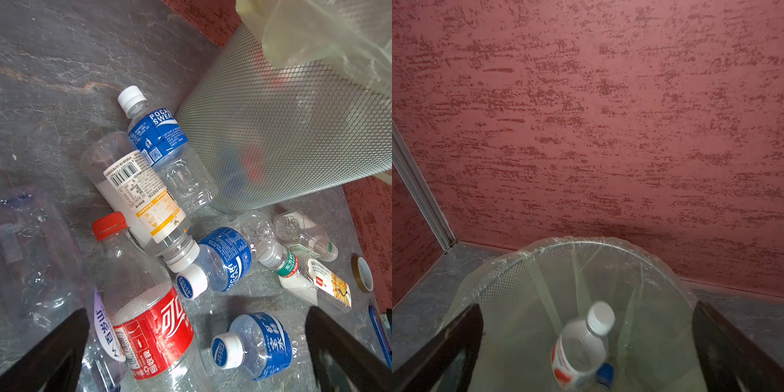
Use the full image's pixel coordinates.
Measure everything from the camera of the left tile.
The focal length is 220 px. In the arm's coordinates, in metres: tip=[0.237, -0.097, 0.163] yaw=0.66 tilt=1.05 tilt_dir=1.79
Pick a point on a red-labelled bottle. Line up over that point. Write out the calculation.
Red-labelled bottle: pixel (154, 326)
Where the gripper would land: (108, 315)
Error right in the picture ≈ 0.031 m
Error up in the picture ≈ -0.008 m
Picture right, in the arm's axes = (cos(yaw), sin(yaw)) = (cos(0.66), sin(0.66)) = (0.790, 0.613)
Picture up, in the arm's axes = (-sin(yaw), cos(yaw)) = (-0.613, 0.790)
Move = error right × picture right + error up × picture up = 0.031 × (0.790, 0.613) + (-0.008) × (-0.613, 0.790) = (0.029, 0.013) m
New position = tip + move = (0.237, -0.097) + (0.029, 0.013) = (0.266, -0.084) m
Length of the move = √(0.029² + 0.013²) = 0.032 m
Already lined up (within 0.02 m)? 0.032 ≥ 0.02, so no
